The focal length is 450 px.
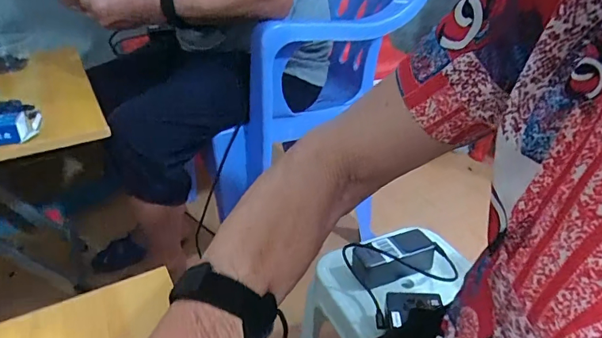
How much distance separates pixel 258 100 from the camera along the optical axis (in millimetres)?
830

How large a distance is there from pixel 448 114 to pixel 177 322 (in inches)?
7.88

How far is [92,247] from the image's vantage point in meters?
1.178

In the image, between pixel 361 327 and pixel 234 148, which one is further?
pixel 234 148

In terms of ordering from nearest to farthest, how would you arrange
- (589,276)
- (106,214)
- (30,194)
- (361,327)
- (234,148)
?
(589,276), (361,327), (234,148), (30,194), (106,214)

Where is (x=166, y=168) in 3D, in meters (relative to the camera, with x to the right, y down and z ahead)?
(-0.243, -0.002, 0.812)

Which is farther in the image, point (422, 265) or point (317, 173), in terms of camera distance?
point (422, 265)

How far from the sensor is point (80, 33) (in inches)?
42.66

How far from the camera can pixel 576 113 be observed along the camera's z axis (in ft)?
0.701

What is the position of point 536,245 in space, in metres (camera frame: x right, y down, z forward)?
(0.121, 0.040, 0.231)

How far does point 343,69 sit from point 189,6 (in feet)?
1.505

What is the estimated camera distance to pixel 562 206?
217mm

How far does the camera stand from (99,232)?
118.2 cm

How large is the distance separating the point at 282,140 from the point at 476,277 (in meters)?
0.585

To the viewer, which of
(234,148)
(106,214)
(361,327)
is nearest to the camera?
(361,327)

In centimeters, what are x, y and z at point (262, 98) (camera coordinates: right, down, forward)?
(-7.1, -13.0, 82.7)

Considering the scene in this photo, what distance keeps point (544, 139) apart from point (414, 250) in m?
0.500

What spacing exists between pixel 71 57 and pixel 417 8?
0.711 meters

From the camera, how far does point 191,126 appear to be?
769 mm

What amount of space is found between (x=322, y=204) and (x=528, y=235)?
0.437 feet

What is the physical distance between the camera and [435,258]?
0.717m

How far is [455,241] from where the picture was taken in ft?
3.924

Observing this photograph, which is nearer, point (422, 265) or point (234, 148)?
point (422, 265)
